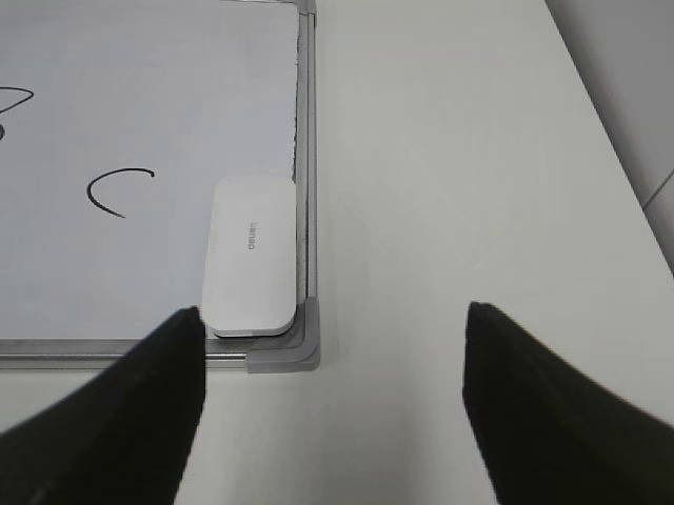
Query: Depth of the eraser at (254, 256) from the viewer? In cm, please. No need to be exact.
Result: about 35 centimeters
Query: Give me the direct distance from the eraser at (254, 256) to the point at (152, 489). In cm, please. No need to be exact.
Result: about 27 centimeters
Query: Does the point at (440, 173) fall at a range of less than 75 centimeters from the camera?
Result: yes
